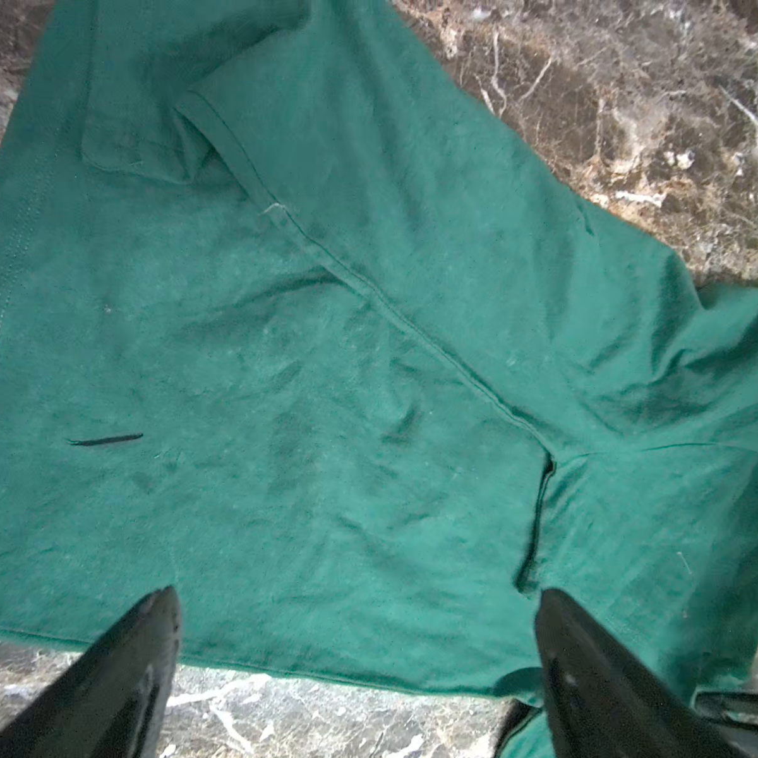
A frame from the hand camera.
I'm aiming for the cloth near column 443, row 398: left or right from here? My answer: right.
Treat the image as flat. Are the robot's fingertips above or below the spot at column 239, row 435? In the image, the robot's fingertips are below the spot at column 239, row 435.
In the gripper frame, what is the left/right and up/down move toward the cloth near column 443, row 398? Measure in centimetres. It's 6.0 centimetres right and 4.8 centimetres down.
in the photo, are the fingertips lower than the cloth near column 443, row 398 Yes.
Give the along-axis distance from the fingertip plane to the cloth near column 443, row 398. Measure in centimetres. 16.6 centimetres along the approach axis.
